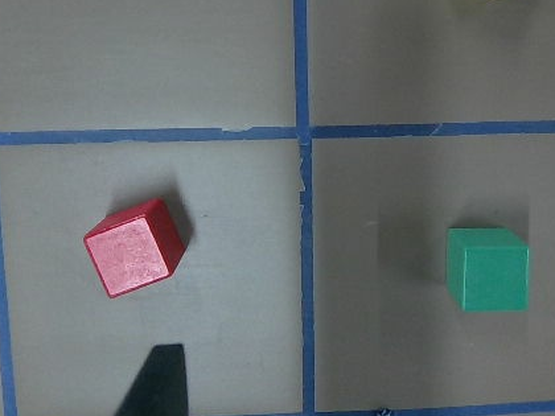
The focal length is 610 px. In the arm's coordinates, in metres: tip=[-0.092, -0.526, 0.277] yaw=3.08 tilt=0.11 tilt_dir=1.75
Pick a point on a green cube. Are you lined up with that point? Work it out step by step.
Green cube: pixel (485, 258)
Going straight down, the gripper lands at: (328, 133)
Gap right in the image: about 0.107 m
Gap up in the image: about -0.082 m
Image right, in the arm's axes = (cos(yaw), sin(yaw)) = (cos(3.08), sin(3.08)) = (-0.998, 0.062)
Image up, in the arm's axes = (-sin(yaw), cos(yaw)) = (-0.062, -0.998)
Move = gap right * image right + gap up * image up = 0.107 * (-0.998, 0.062) + (-0.082) * (-0.062, -0.998) = (-0.102, 0.088) m
New position = tip + move = (-0.092, -0.526) + (-0.102, 0.088) = (-0.194, -0.438) m
Distance to move = sqrt((-0.102)^2 + 0.088^2) = 0.135 m
Lined up (within 0.02 m)? 0.135 >= 0.02, so no
